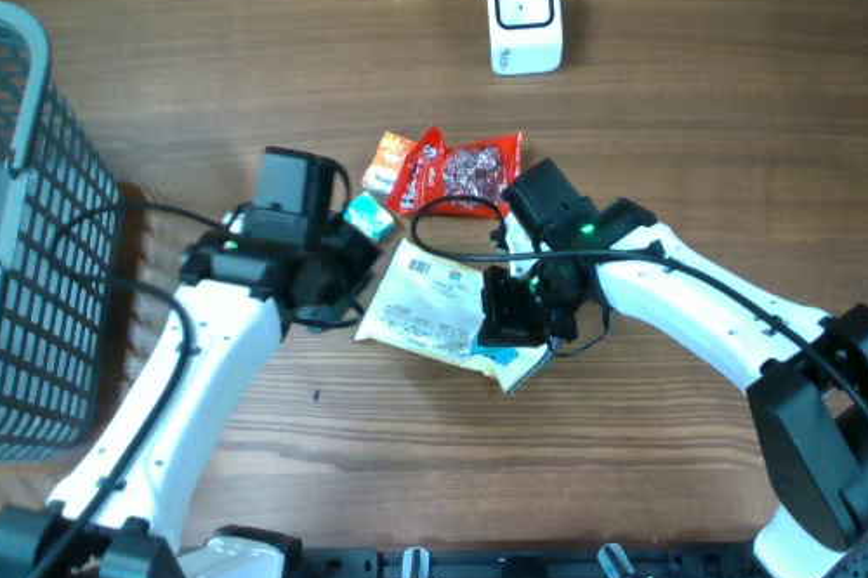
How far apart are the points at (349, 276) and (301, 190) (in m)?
0.13
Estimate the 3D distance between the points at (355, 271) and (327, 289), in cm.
4.8
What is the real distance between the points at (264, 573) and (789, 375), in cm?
44.7
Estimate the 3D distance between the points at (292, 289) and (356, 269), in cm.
16.8
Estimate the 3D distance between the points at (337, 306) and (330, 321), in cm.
1.9
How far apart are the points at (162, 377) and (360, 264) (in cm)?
27.0
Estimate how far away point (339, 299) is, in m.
0.73
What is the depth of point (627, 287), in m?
0.59
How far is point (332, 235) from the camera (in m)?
0.73
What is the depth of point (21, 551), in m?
0.40
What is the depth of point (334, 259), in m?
0.69
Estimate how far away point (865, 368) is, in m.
0.49
